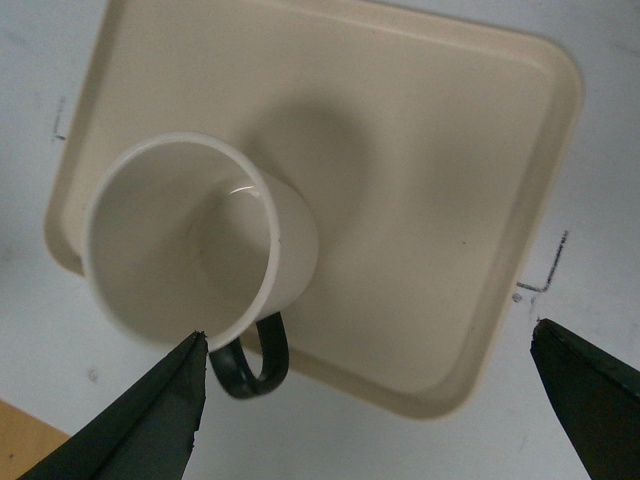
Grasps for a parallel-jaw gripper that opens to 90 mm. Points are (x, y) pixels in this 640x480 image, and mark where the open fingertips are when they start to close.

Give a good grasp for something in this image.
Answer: [[204, 361], [207, 232]]

